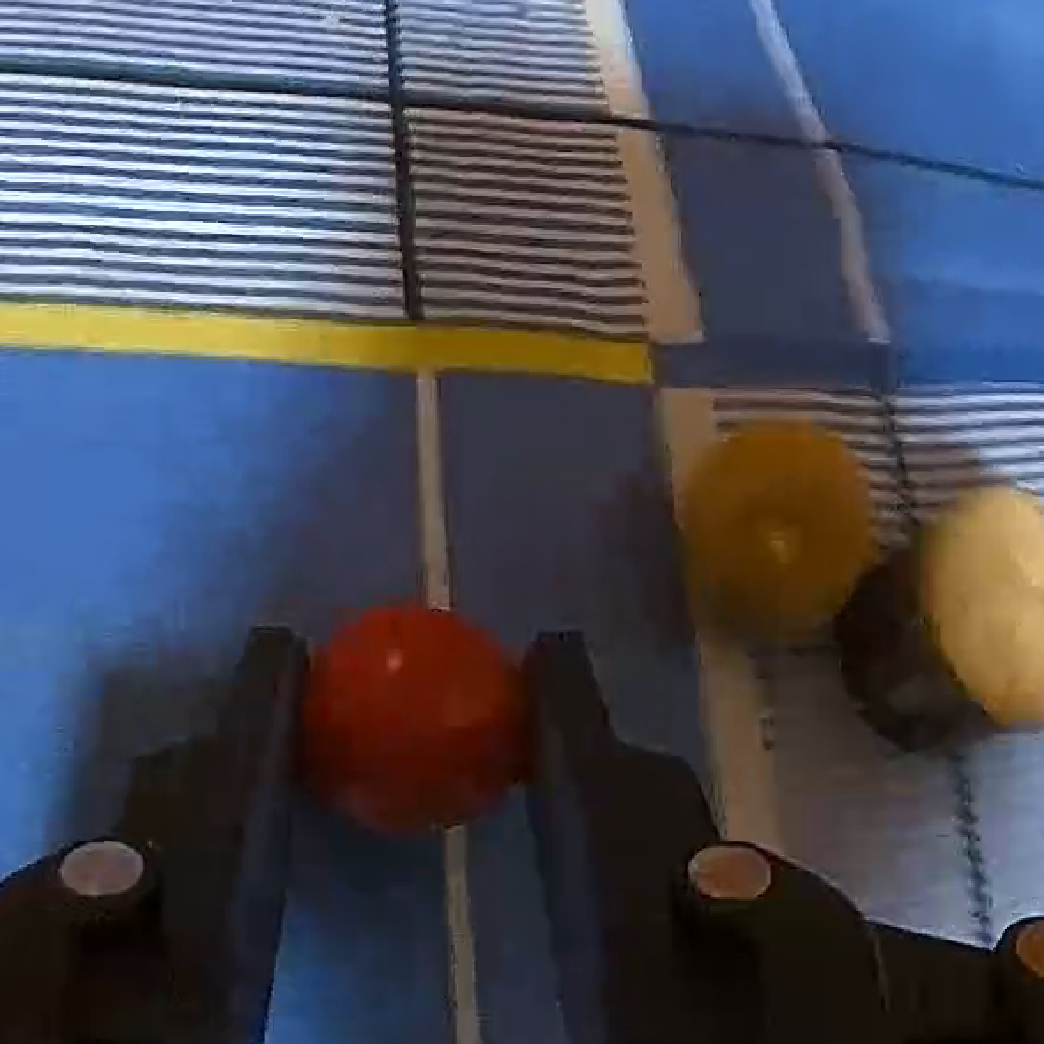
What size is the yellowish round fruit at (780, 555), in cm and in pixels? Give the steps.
True size ≈ 3.0 cm
Edges: (771, 419), (787, 647)
Size in the image = √((787 - 771)² + (647 - 419)²) = 229 px
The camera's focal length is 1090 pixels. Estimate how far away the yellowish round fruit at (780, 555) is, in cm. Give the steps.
Distance from the camera = focal length × true size / size in the image = 1090 × 3.0 / 229 = 14.3 cm
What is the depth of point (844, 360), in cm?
16.9
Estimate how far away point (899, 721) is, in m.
0.135
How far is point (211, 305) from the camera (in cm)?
15.3
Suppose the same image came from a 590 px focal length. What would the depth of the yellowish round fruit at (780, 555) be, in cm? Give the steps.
Distance from the camera = focal length × true size / size in the image = 590 × 3.0 / 229 = 7.7 cm
